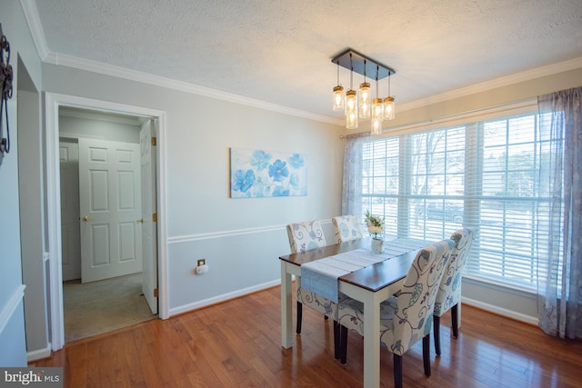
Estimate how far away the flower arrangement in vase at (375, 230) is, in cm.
233.0
